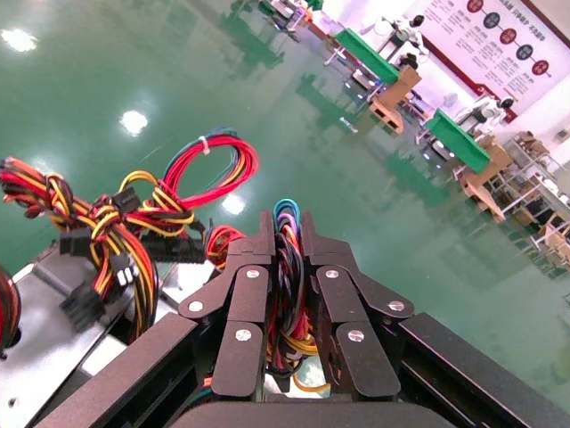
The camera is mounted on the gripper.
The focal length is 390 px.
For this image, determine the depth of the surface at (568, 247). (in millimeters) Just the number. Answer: 6580
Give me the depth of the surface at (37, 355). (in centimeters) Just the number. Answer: 22.1
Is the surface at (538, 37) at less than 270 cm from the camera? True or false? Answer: false
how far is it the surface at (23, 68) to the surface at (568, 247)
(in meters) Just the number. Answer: 7.682
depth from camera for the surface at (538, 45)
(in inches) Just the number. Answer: 242.7
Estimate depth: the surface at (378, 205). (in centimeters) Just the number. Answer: 343.0
